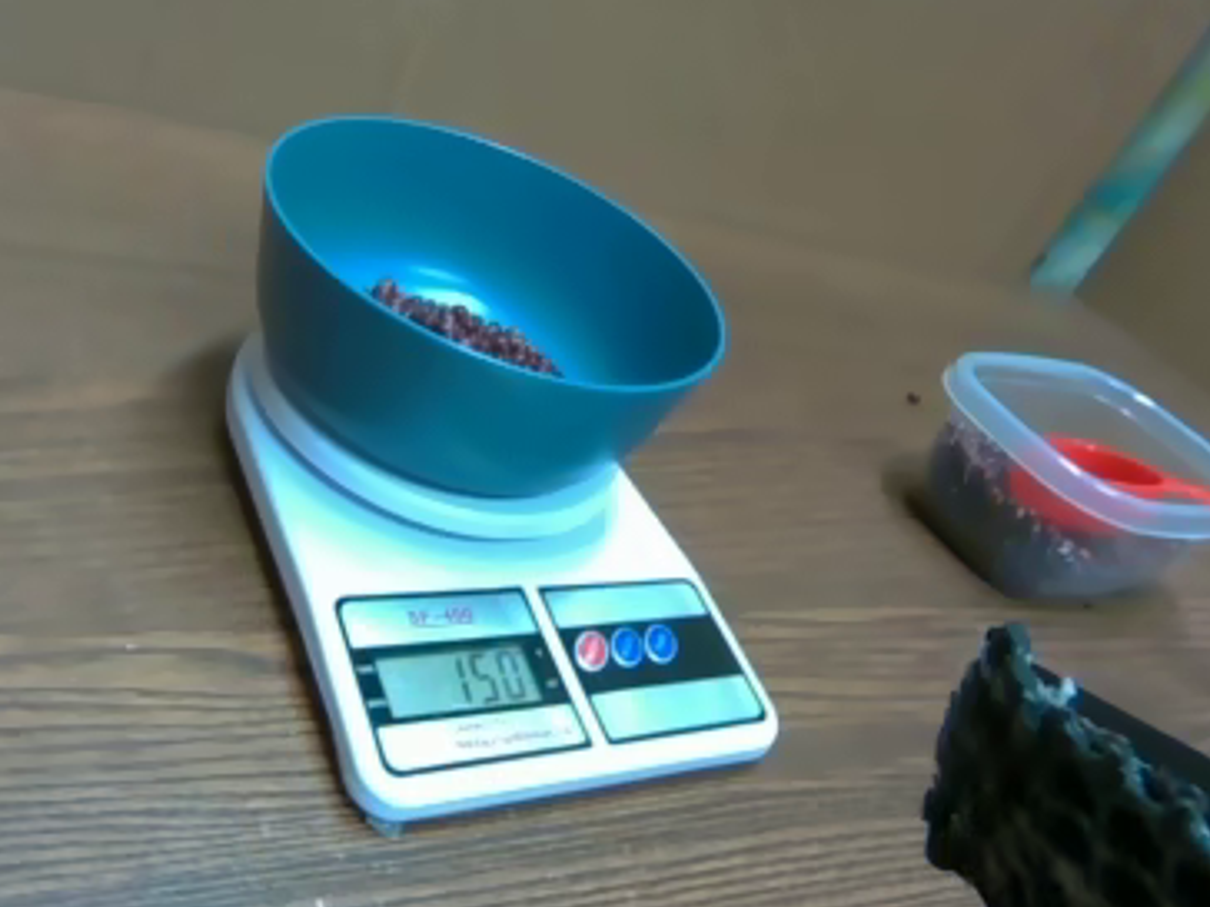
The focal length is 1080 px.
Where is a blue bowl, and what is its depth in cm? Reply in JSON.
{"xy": [413, 204], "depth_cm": 44.1}
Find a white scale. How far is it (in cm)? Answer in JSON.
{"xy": [530, 666], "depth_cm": 32.7}
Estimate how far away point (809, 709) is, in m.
0.386
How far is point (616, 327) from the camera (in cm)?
42.9
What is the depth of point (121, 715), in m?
0.283
